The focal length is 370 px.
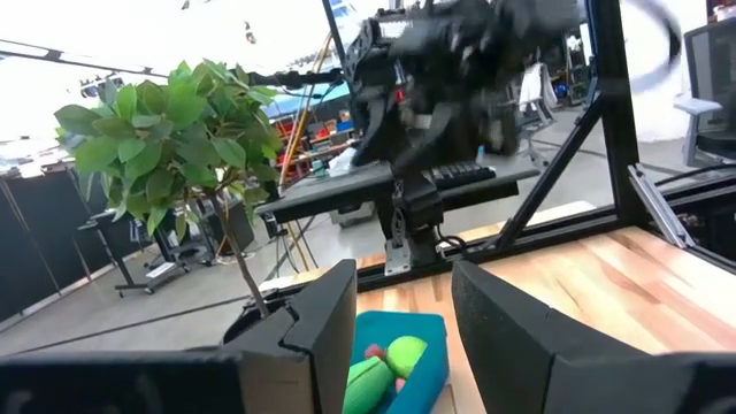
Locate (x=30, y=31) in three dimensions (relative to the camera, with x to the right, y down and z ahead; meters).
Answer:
(-3.215, -1.691, 3.486)

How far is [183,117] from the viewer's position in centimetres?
37.0

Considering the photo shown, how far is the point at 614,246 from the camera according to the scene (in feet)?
2.248

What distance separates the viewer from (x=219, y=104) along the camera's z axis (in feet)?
1.445

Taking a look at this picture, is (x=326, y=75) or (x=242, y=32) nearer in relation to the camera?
(x=326, y=75)

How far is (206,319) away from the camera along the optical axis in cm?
283.7

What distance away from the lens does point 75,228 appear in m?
4.176

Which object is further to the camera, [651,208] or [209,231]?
[209,231]

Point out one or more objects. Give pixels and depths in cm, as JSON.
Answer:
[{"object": "tupperware", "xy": [426, 335], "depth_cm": 47.1}]

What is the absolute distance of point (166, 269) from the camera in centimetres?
396.5

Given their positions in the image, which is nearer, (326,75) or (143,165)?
(143,165)

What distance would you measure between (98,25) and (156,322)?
300.7 centimetres

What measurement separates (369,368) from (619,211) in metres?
0.578

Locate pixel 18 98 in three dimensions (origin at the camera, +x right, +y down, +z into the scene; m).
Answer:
(-3.537, -1.129, 3.703)

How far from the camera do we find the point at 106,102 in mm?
354

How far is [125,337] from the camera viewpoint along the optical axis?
9.691 feet

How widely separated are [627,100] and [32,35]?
4884 mm

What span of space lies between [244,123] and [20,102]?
4.800 meters
